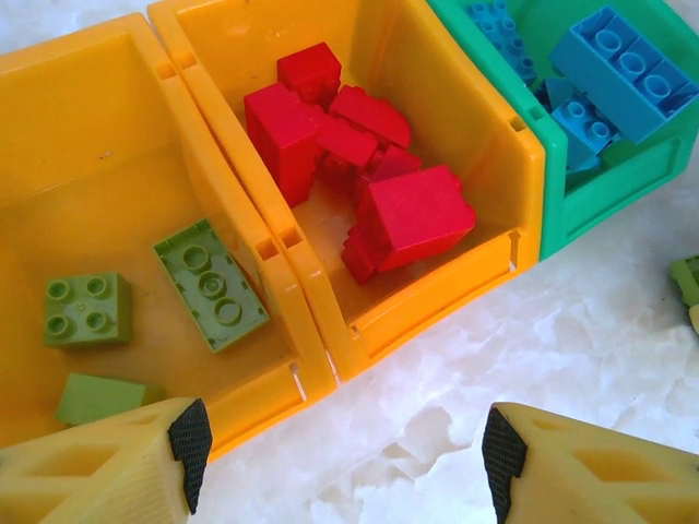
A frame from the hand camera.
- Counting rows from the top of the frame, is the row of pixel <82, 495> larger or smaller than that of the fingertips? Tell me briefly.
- The row number is larger for pixel <82, 495>.
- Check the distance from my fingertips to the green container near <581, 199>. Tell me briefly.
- Approximately 189 millimeters.
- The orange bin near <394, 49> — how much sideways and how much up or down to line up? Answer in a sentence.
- Correction is 26 millimeters to the right and 75 millimeters up.
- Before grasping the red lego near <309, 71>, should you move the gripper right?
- No.
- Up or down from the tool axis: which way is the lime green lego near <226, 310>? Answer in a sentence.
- In the tool frame, pointing straight at the lime green lego near <226, 310> requires the gripper to move down.
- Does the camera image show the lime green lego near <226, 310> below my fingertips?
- No.
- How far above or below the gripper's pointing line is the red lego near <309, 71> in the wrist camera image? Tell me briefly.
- Just 65 millimeters up.
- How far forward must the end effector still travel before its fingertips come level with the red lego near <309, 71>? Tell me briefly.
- 189 millimeters in the pointing direction.
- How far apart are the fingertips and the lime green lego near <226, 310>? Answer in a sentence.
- I'd put it at 133 millimeters.
